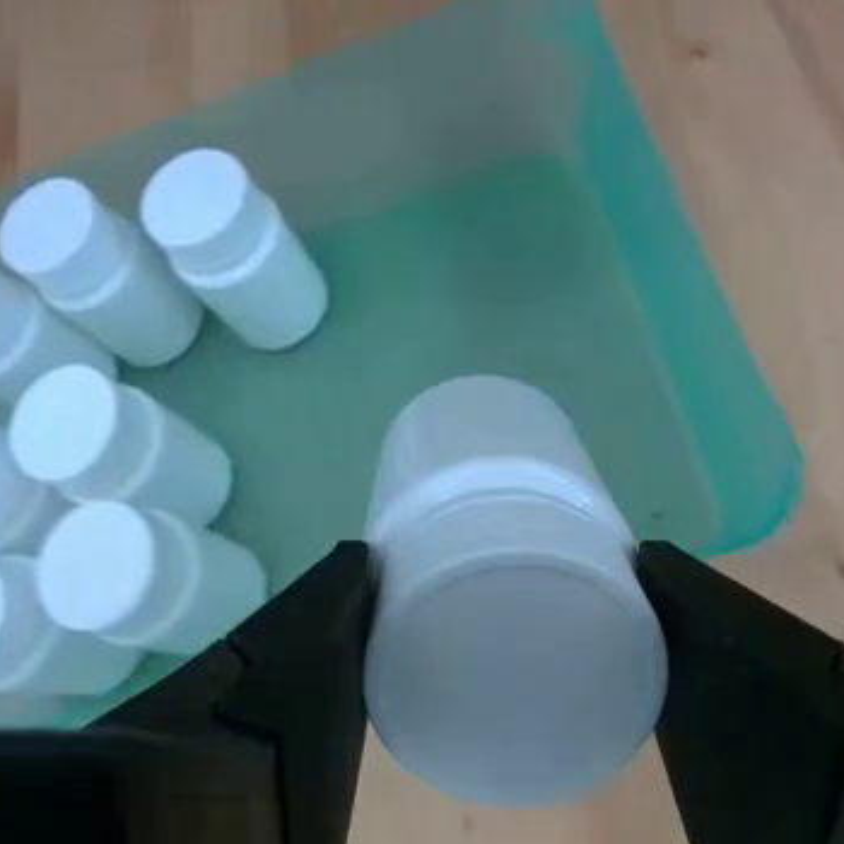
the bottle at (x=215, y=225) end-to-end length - 8 centimetres
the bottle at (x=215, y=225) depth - 24 centimetres
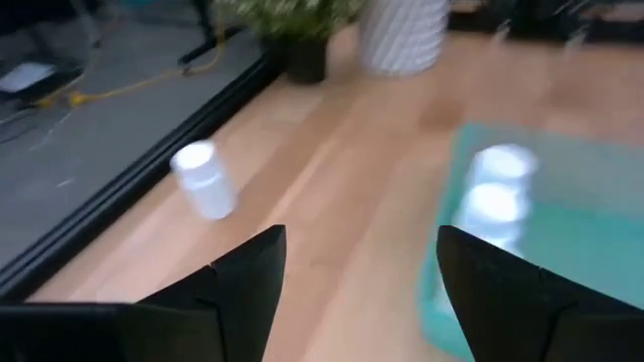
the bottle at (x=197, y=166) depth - 28 centimetres
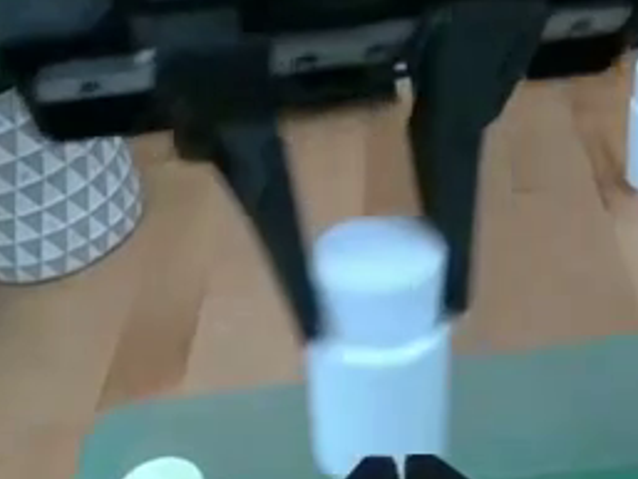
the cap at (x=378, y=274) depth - 21 centimetres
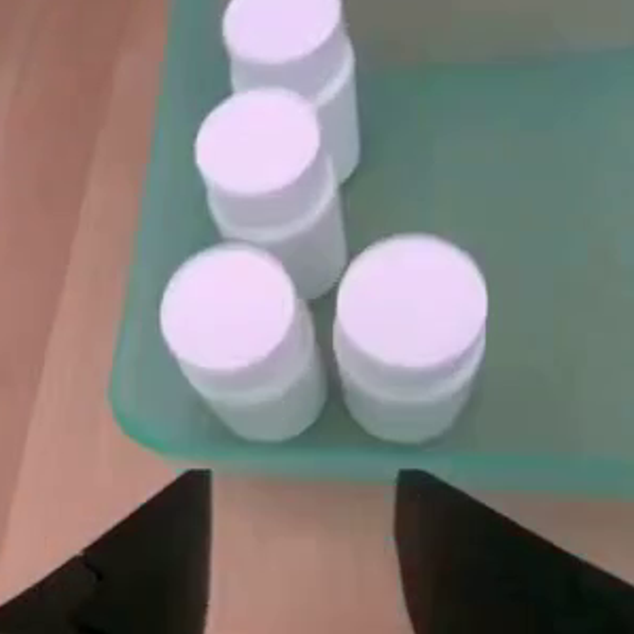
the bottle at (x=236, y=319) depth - 17 centimetres
